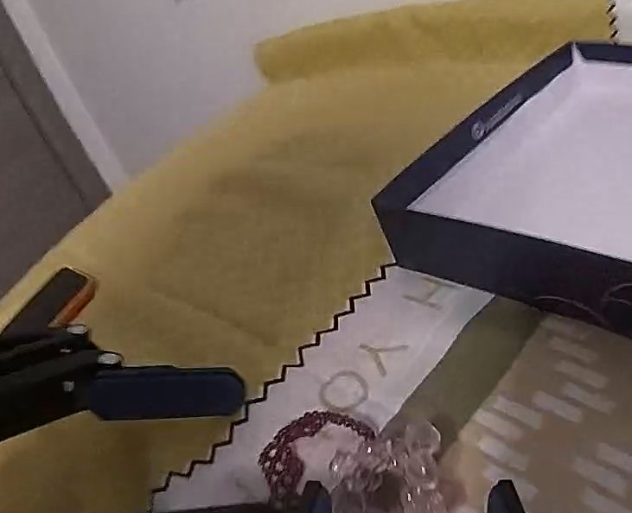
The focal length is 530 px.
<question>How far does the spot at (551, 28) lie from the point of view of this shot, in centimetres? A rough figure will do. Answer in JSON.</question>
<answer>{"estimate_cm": 34}</answer>
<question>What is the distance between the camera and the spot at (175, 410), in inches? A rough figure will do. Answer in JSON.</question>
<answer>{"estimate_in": 7}</answer>
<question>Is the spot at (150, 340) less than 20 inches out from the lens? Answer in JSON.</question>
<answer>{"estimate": true}</answer>
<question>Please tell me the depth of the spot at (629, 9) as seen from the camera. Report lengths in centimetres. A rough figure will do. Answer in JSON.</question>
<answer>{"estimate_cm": 29}</answer>
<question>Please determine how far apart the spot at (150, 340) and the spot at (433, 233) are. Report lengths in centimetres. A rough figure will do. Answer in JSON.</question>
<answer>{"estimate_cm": 15}</answer>
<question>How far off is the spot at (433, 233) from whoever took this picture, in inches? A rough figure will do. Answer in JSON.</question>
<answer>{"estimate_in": 7}</answer>
